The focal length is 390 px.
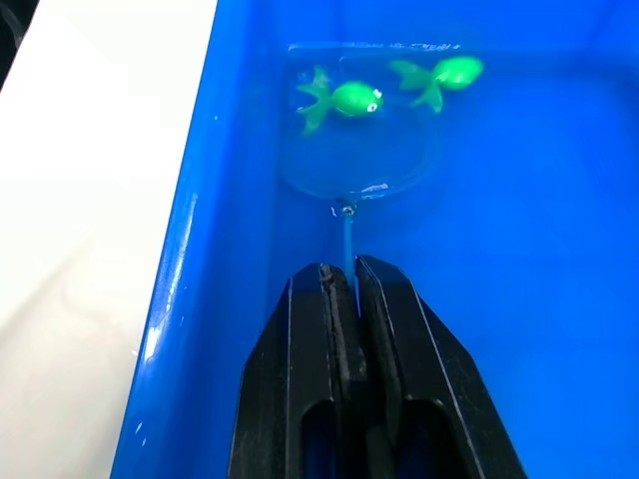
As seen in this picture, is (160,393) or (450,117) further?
(450,117)

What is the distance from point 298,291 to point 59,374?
0.153 meters

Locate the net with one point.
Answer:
[355, 167]

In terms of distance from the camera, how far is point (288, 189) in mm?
168

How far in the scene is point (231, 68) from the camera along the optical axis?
4.35 inches

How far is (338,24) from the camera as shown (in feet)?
0.616

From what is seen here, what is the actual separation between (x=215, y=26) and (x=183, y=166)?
49mm

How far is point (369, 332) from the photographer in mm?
69

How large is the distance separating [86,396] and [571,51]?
280 millimetres

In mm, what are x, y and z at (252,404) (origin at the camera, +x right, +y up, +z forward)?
(-10, -25, 57)

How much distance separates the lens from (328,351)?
61mm

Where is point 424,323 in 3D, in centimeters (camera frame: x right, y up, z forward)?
(1.8, -1.5, 6.5)

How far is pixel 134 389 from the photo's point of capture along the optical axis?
0.238ft

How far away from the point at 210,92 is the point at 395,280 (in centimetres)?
7.1

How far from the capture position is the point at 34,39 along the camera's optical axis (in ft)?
0.851

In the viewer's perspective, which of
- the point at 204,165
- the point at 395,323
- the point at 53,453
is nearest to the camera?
the point at 395,323

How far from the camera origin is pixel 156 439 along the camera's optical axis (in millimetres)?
70

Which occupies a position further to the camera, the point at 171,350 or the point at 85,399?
the point at 85,399
